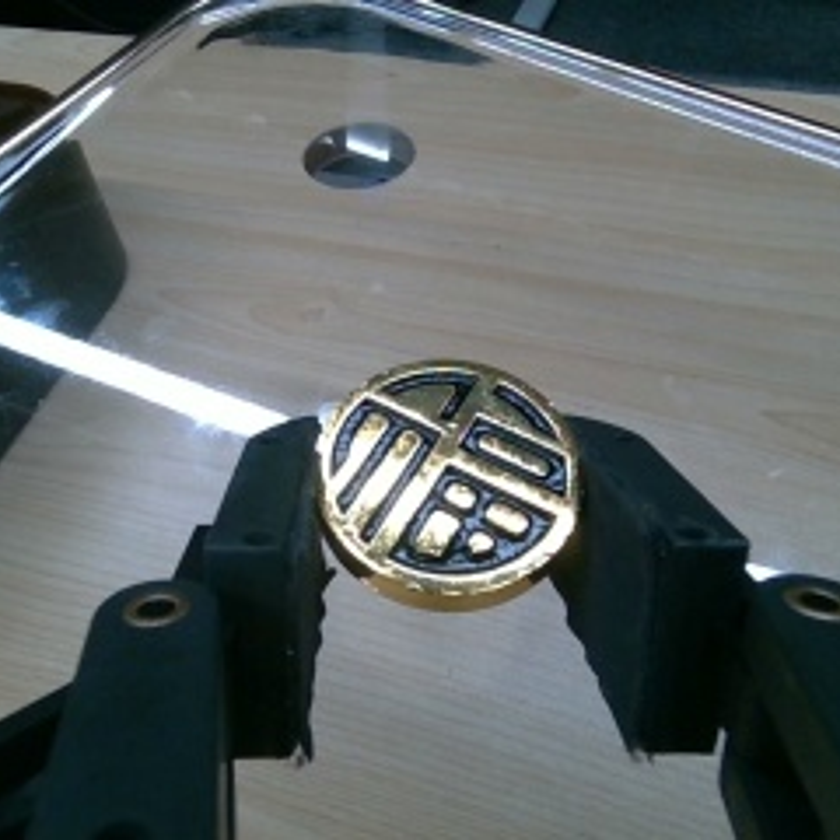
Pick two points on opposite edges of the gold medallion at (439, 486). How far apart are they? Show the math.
Real size ≈ 2.8 cm
Edge pixels: (323, 486), (579, 486)
Size in the image = 579 - 323 = 256 px
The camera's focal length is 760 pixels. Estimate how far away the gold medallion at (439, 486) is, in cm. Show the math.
Depth = focal length * real size / size in the image = 760 * 2.8 / 256 = 8.3 cm
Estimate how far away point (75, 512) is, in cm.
23.9
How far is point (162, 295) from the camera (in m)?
0.296
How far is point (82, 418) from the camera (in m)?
0.262
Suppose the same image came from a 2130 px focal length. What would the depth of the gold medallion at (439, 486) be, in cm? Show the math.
Depth = focal length * real size / size in the image = 2130 * 2.8 / 256 = 23.3 cm
